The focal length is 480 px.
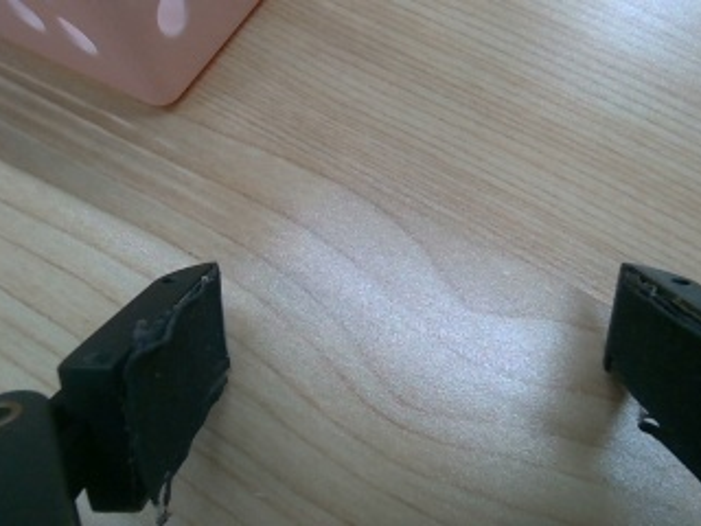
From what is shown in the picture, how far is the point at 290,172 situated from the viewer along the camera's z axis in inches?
4.66

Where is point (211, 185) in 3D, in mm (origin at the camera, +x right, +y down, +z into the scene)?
(-34, -19, 118)

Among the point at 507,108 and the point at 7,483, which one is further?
the point at 507,108

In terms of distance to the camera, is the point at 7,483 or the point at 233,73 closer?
the point at 7,483

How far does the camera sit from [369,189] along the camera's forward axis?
0.380 feet

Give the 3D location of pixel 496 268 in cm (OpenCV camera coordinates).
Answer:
(3.3, 0.1, 10.8)

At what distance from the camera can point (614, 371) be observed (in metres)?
0.097

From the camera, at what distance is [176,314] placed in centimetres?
7.4

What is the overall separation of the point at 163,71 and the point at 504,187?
0.281ft

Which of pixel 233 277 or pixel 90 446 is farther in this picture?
pixel 233 277

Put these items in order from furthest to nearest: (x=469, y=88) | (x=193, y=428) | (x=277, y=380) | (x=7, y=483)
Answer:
(x=469, y=88)
(x=277, y=380)
(x=193, y=428)
(x=7, y=483)

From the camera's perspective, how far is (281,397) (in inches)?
3.98

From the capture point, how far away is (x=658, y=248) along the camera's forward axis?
0.107 m

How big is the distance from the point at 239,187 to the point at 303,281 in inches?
1.15

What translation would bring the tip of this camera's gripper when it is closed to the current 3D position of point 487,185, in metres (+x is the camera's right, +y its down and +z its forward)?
(0.019, -0.025, 0.003)

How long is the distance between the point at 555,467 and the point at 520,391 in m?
0.016

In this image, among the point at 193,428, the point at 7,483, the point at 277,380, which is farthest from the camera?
the point at 277,380

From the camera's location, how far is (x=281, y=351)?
0.342ft

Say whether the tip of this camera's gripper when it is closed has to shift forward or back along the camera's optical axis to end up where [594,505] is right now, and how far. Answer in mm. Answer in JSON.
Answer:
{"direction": "back", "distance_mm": 21}

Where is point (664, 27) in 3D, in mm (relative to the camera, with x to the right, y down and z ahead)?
(88, -66, 128)

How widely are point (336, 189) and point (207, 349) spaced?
0.168 feet

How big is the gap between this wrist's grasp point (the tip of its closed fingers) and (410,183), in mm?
26

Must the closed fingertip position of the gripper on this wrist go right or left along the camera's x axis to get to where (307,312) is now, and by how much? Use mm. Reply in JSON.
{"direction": "left", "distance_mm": 24}

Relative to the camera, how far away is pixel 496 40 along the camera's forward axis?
0.129 metres

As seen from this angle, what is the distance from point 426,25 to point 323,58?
1.20 inches

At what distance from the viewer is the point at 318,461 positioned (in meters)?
0.097

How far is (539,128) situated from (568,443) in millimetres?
75
